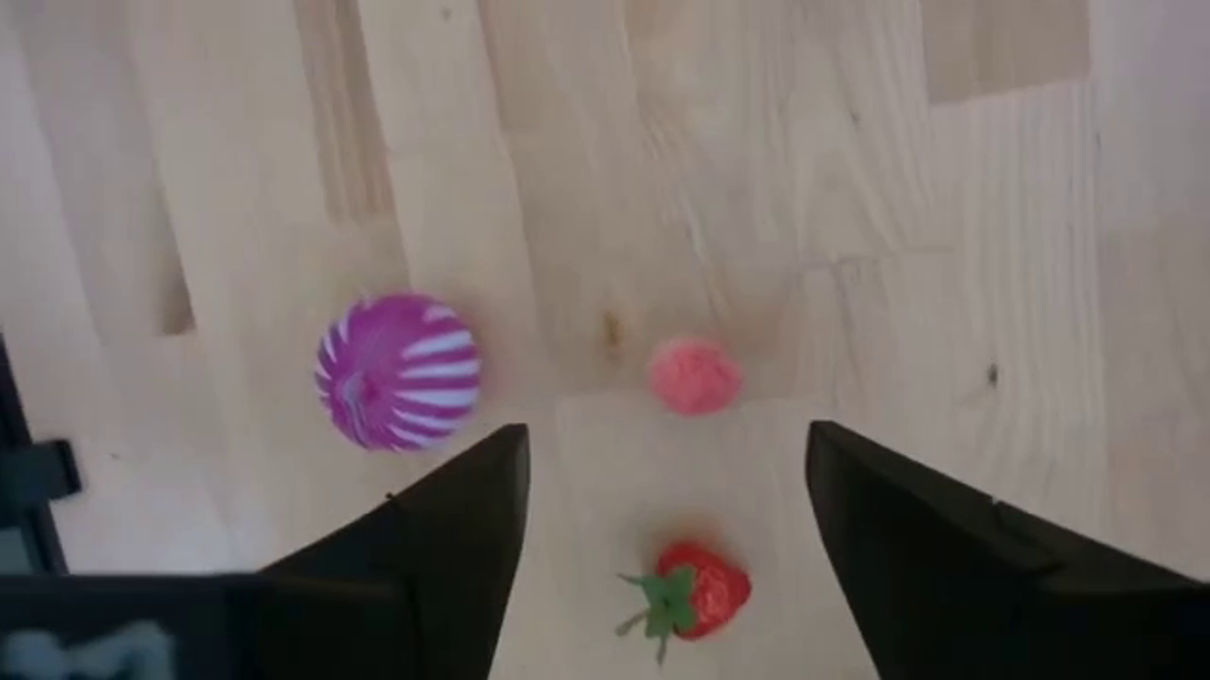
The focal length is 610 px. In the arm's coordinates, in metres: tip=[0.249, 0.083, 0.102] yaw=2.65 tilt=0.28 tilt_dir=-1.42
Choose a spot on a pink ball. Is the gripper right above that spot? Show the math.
Pink ball: at (694, 376)
Spot straight below the gripper: (687, 360)
Error right in the picture ≈ 0.002 m
Error up in the picture ≈ -0.004 m
Picture right, in the arm's axes = (cos(yaw), sin(yaw)) = (cos(2.65), sin(2.65)) = (-0.882, 0.472)
Picture up, in the arm's axes = (-sin(yaw), cos(yaw)) = (-0.472, -0.882)
Move = error right × picture right + error up × picture up = 0.002 × (-0.882, 0.472) + (-0.004) × (-0.472, -0.882) = (0.000, 0.004) m
New position = tip + move = (0.249, 0.083) + (0.000, 0.004) = (0.249, 0.087) m
Distance to move = √(0.000² + 0.004²) = 0.004 m
Lined up (within 0.02 m)? 0.004 < 0.02, so yes
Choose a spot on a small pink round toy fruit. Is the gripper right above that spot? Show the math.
Small pink round toy fruit: at (397, 369)
Spot straight below the gripper: (687, 360)
Error right in the picture ≈ -0.088 m
Error up in the picture ≈ -0.001 m
Picture right, in the arm's axes = (cos(yaw), sin(yaw)) = (cos(2.65), sin(2.65)) = (-0.882, 0.472)
Picture up, in the arm's axes = (-sin(yaw), cos(yaw)) = (-0.472, -0.882)
Move = error right × picture right + error up × picture up = -0.088 × (-0.882, 0.472) + (-0.001) × (-0.472, -0.882) = (0.078, -0.041) m
New position = tip + move = (0.249, 0.083) + (0.078, -0.041) = (0.327, 0.042) m
Distance to move = √(0.078² + (-0.041)²) = 0.088 m
Lined up (within 0.02 m)? 0.088 ≥ 0.02, so no
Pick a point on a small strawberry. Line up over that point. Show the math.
Small strawberry: at (694, 588)
Spot straight below the gripper: (687, 360)
Error right in the picture ≈ 0.005 m
Error up in the picture ≈ -0.077 m
Picture right, in the arm's axes = (cos(yaw), sin(yaw)) = (cos(2.65), sin(2.65)) = (-0.882, 0.472)
Picture up, in the arm's axes = (-sin(yaw), cos(yaw)) = (-0.472, -0.882)
Move = error right × picture right + error up × picture up = 0.005 × (-0.882, 0.472) + (-0.077) × (-0.472, -0.882) = (0.032, 0.070) m
New position = tip + move = (0.249, 0.083) + (0.032, 0.070) = (0.281, 0.153) m
Distance to move = √(0.032² + 0.070²) = 0.077 m
Lined up before moving (within 0.02 m)? 0.077 ≥ 0.02, so no
